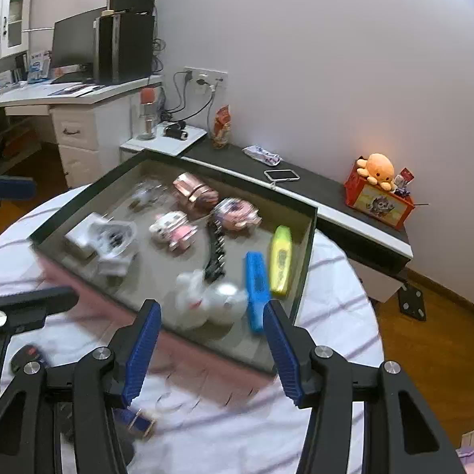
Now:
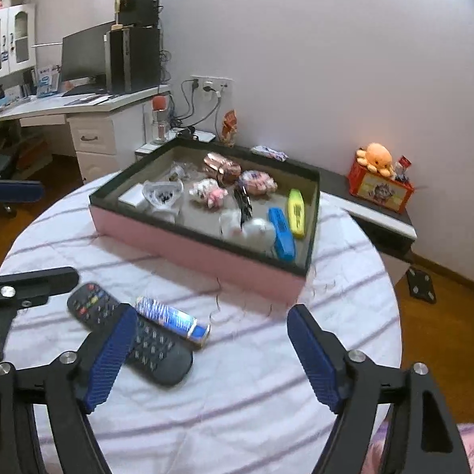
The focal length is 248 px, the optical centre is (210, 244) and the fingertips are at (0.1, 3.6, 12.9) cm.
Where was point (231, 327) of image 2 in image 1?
[181, 417]
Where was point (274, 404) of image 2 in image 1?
out of view
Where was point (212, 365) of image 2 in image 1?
[157, 456]
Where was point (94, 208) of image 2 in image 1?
[36, 250]
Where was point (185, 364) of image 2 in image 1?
[128, 453]
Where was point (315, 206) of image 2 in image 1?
[307, 249]
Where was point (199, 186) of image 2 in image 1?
[161, 222]
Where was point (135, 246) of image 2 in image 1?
[81, 300]
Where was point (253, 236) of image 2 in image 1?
[217, 308]
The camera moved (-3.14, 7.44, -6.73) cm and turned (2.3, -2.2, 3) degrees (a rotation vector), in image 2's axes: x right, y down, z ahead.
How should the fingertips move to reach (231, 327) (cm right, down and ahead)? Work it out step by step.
In image 1: (181, 417)
Lens distortion: too large to triangulate
Estimated depth ≈ 23.7 cm
Right of the camera ≈ 2.1 cm
Down from the camera ≈ 8.4 cm
From the fingertips = (right, down, depth) - fingertips = (2.1, 8.4, 23.7) - (0.1, 3.6, 12.9) = (2.0, 4.8, 10.8) cm
Between the fingers? no
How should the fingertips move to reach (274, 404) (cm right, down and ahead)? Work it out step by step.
In image 1: out of view, so can't triangulate
Estimated depth ≈ 17.8 cm
Right of the camera ≈ 5.6 cm
Down from the camera ≈ 14.0 cm
From the fingertips = (right, down, depth) - fingertips = (5.6, 14.0, 17.8) - (0.1, 3.6, 12.9) = (5.5, 10.4, 4.9) cm
Between the fingers? no
